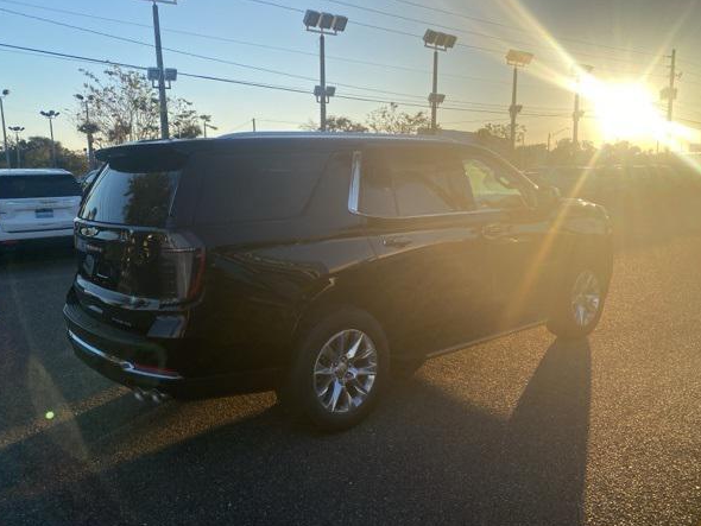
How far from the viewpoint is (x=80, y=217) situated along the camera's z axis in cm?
386

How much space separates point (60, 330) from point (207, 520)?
3.92 meters

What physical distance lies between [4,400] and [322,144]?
2973 millimetres

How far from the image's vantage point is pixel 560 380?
4.41m

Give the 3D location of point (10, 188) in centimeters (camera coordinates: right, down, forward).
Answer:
(-561, -123, 922)

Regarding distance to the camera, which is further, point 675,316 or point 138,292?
point 675,316

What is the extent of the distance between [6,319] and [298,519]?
5058 millimetres

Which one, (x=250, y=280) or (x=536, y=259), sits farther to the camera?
(x=536, y=259)

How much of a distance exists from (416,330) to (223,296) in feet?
4.97

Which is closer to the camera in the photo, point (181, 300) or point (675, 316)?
point (181, 300)

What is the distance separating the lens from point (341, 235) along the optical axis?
11.4 feet

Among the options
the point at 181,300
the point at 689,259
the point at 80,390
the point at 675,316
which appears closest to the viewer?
the point at 181,300

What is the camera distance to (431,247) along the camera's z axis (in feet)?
12.9

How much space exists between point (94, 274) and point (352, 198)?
5.55 feet

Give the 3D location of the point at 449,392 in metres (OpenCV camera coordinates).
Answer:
(0.74, 0.96, 4.20)

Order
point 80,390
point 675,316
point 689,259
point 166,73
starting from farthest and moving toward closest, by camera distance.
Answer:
point 166,73 → point 689,259 → point 675,316 → point 80,390

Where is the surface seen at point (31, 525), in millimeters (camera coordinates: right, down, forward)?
(-1518, 1249, 2690)

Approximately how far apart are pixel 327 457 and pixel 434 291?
4.49ft

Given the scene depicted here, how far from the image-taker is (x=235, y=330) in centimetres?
310

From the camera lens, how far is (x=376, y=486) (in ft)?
9.88

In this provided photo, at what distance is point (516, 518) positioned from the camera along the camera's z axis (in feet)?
8.94

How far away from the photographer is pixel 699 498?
285 centimetres

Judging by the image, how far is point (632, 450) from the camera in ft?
11.0
